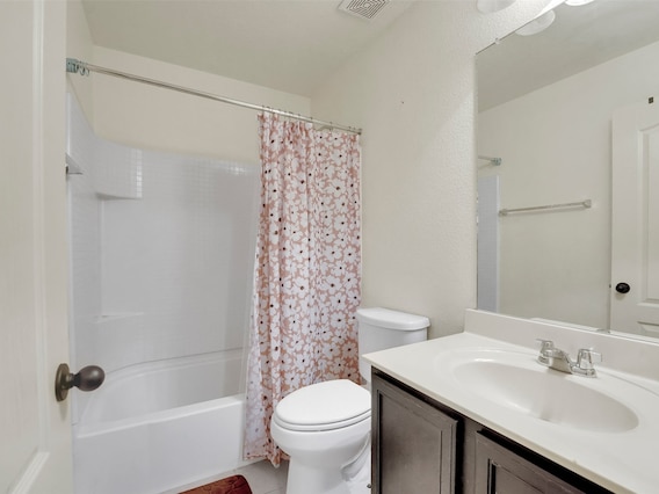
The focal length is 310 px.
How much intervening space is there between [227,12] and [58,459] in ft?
6.56

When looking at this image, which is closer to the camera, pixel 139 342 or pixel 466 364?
pixel 466 364

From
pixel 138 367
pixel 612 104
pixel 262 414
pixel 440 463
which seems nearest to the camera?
pixel 440 463

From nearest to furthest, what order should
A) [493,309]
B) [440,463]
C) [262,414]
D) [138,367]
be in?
[440,463] < [493,309] < [262,414] < [138,367]

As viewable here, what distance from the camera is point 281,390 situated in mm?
1706

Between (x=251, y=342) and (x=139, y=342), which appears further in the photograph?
(x=139, y=342)

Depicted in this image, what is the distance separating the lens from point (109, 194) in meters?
1.96

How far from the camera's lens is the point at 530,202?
1190 millimetres

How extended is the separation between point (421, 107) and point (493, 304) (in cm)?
101

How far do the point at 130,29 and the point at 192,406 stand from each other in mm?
2186

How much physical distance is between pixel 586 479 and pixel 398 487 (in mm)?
531

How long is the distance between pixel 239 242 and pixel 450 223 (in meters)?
1.63

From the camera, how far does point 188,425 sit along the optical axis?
1531 millimetres

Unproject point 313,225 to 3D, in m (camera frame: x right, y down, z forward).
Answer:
(-0.09, -0.13, 1.84)

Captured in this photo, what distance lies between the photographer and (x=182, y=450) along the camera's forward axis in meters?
1.52

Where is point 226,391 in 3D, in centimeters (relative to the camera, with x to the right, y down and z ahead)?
(-76, 108, 229)

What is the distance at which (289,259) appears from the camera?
1703 mm

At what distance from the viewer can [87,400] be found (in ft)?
5.39

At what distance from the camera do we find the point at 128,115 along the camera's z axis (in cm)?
212

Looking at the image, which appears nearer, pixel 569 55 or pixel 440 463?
pixel 440 463

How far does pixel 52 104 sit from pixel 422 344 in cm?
117

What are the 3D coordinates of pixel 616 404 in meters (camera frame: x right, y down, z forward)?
(0.68, 0.37, 0.73)

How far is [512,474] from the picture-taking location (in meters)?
0.60
